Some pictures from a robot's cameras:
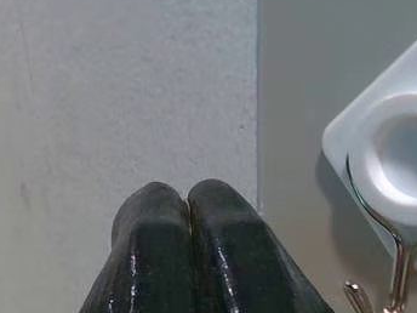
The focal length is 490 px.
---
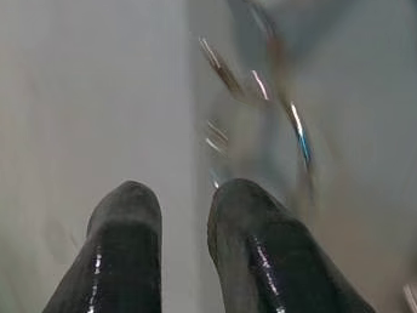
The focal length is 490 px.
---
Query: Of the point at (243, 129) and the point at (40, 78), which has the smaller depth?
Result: point at (243, 129)
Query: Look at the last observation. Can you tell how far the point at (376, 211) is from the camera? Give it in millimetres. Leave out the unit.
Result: 116
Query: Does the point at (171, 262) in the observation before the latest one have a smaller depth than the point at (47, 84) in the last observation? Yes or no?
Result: Yes
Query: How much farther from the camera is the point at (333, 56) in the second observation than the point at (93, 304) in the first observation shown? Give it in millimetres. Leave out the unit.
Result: 56
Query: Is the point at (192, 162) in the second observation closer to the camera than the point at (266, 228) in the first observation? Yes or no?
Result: No
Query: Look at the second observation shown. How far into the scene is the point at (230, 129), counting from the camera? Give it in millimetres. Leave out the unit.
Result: 162
